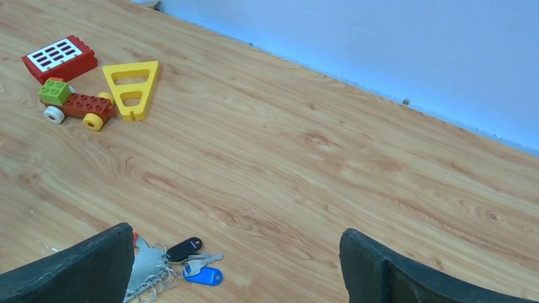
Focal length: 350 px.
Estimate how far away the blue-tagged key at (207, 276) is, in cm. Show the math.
True size ≈ 4.7 cm
Opposite edges: (184, 276), (222, 276)
Size in the image = 222 - 184 = 38 px
Depth = focal length × true size / size in the image = 350 × 4.7 / 38 = 43.3 cm
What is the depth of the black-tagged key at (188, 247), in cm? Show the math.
True size ≈ 4.6 cm
Opposite edges: (168, 258), (201, 241)
Size in the image = √((201 - 168)² + (258 - 241)²) = 37 px
Depth = focal length × true size / size in the image = 350 × 4.6 / 37 = 43.5 cm
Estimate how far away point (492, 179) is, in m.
0.527
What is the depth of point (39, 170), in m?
0.496
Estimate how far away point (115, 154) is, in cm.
51.7
